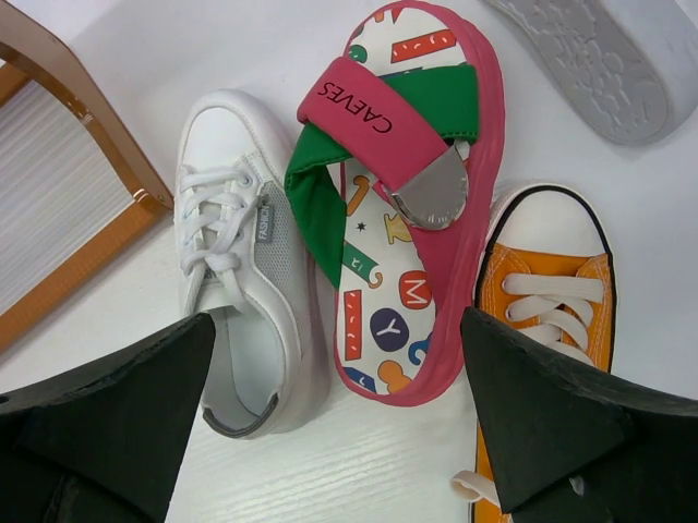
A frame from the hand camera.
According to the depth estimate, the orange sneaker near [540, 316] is 23.7 cm from the camera.
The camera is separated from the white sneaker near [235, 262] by 24.5 cm.
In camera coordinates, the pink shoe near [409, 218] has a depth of 21.1 cm.
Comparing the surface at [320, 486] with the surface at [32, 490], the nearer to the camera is the surface at [32, 490].
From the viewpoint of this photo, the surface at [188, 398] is 12.5 cm away.
